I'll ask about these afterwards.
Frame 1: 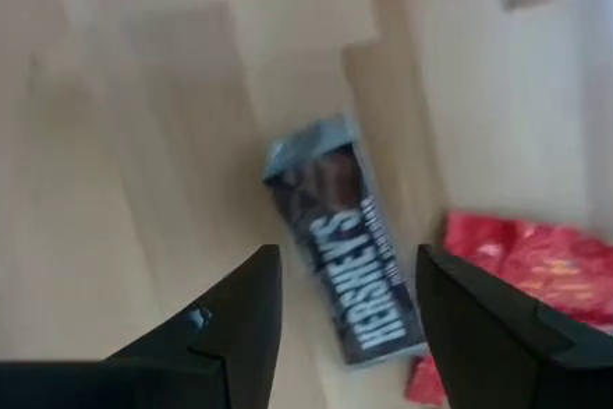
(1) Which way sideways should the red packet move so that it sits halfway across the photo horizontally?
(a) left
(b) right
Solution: (a) left
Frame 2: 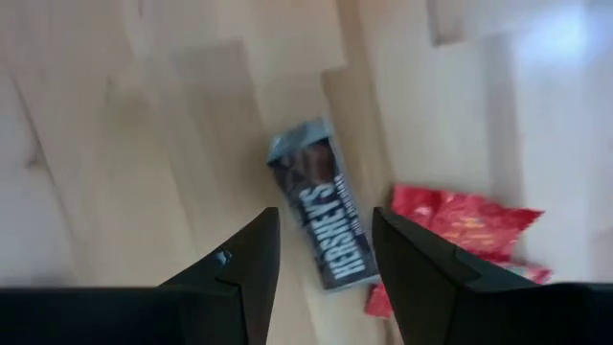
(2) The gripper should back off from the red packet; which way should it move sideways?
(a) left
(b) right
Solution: (a) left
